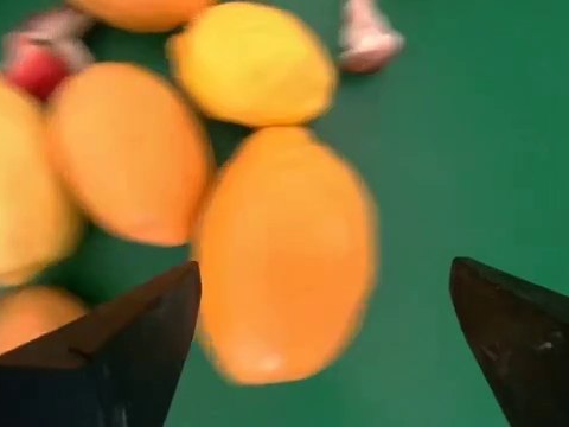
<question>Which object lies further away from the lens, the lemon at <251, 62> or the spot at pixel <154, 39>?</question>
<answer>the spot at pixel <154, 39></answer>
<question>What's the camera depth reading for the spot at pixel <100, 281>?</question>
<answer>approximately 215 mm</answer>
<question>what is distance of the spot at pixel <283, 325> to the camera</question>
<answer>approximately 155 mm</answer>
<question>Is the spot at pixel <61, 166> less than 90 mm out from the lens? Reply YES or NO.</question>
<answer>NO</answer>
